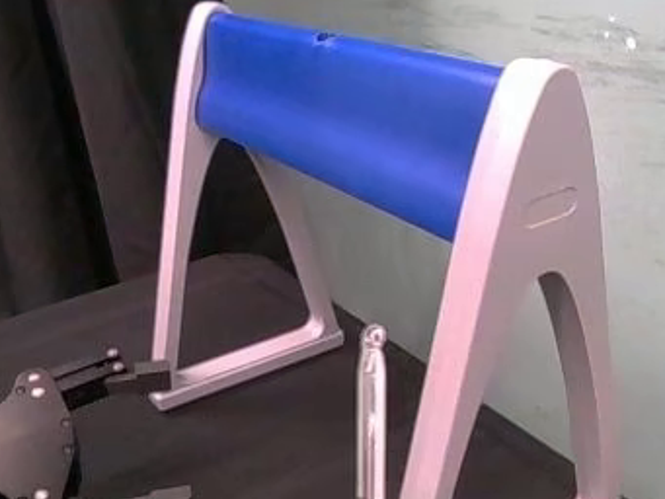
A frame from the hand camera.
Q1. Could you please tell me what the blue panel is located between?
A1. Two pale side frames

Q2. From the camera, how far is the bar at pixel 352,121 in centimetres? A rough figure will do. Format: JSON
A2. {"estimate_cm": 37}

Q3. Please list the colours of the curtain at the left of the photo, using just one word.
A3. Black

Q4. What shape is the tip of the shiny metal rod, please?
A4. Rounded, like a ball

